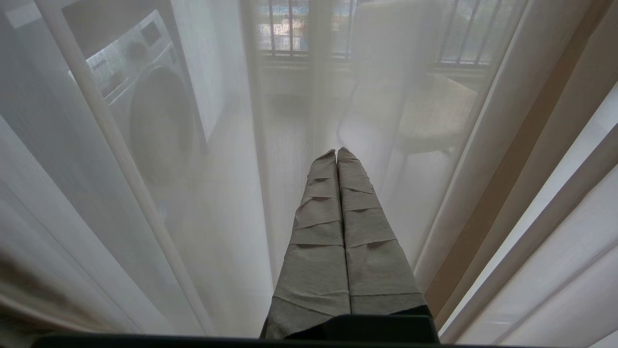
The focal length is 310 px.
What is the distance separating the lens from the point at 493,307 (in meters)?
0.655

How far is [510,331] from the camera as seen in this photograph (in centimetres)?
74.8

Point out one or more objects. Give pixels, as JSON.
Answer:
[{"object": "voile", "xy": [227, 202]}, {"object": "washing machine", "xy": [145, 106]}, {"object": "chair", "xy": [424, 106]}]

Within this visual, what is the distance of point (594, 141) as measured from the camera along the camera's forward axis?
1.141ft

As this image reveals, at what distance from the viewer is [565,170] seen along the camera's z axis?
1.267ft
